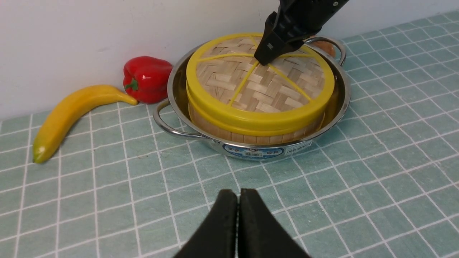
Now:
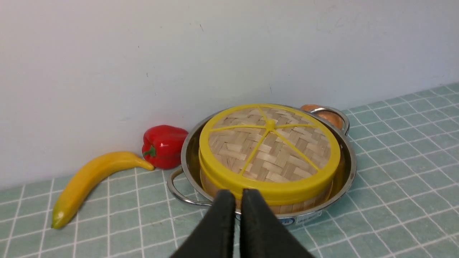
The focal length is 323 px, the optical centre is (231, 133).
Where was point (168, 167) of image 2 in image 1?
[152, 101]
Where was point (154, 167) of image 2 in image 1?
[137, 102]
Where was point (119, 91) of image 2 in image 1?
[93, 16]
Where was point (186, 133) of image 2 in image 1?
[170, 65]
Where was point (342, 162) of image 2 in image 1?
[336, 92]
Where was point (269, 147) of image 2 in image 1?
[260, 77]
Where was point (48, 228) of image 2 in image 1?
[30, 162]
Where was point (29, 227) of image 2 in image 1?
[10, 163]
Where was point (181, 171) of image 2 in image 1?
[168, 103]
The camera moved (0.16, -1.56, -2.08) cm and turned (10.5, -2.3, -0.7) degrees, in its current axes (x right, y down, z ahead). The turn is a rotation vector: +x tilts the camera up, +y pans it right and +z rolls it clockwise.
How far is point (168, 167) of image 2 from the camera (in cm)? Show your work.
Same point in image 1: (152, 101)
Lens distortion: small
With the camera's turn undone = (152, 101) rotated by (-10.5, 2.3, 0.7) degrees = (166, 160)
Disparity in y = 160 − 167 = -7 px, too small to triangulate
Depth ≈ 58.2 cm
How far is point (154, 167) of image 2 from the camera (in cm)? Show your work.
Same point in image 1: (137, 102)
Lens distortion: small
With the camera's turn undone = (137, 102) rotated by (-10.5, 2.3, 0.7) degrees = (151, 160)
Disparity in y = 160 − 167 = -7 px, too small to triangulate
Depth ≈ 59.4 cm
